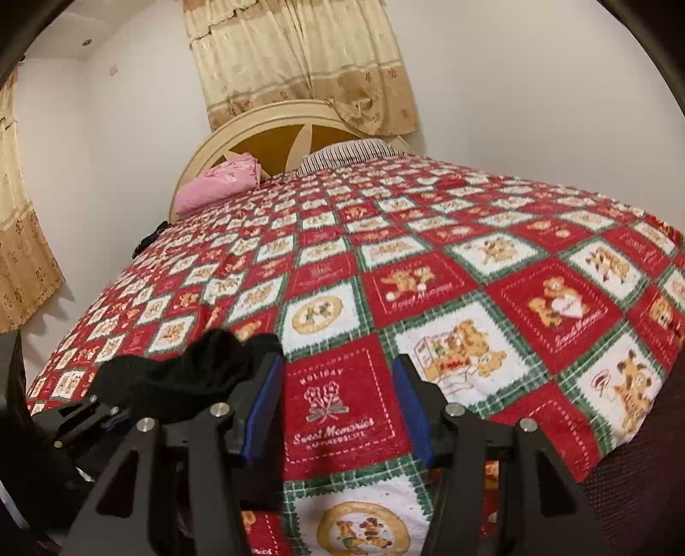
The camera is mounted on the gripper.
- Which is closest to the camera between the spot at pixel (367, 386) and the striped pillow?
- the spot at pixel (367, 386)
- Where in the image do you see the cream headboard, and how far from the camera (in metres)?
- (256, 124), 1.5 m
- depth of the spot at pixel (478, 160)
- 1.6 m
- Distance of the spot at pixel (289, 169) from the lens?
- 1.7 m
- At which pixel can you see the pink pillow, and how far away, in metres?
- (218, 183), 1.3 m
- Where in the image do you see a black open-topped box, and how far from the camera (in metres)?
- I don't see a black open-topped box.
